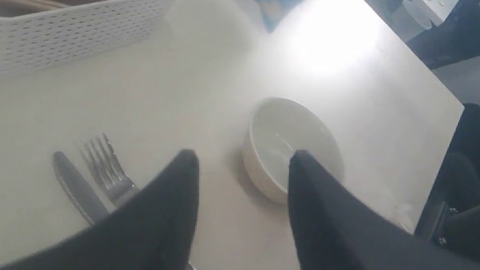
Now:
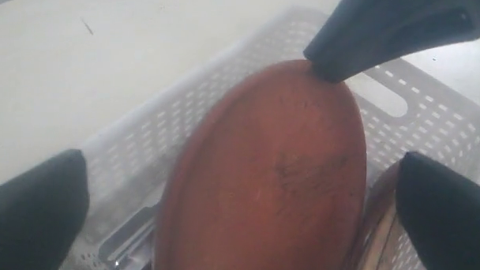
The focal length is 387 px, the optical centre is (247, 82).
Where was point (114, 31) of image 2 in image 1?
out of view
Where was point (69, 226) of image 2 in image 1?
on the gripper
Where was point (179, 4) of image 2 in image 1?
out of view
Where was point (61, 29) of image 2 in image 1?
out of view
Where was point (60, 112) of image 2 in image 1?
out of view
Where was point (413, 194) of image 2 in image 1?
on the gripper
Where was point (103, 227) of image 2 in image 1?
out of view
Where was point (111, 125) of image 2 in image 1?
out of view
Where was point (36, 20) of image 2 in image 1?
out of view
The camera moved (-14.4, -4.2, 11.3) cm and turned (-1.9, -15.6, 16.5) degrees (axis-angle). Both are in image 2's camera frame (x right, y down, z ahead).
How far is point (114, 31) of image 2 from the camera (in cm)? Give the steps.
Same point in image 1: out of view, so can't triangulate
Estimated depth ≈ 37.8 cm
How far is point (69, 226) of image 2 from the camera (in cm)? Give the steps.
Same point in image 1: it moves with the camera, so can't triangulate
Estimated depth ≈ 10.9 cm
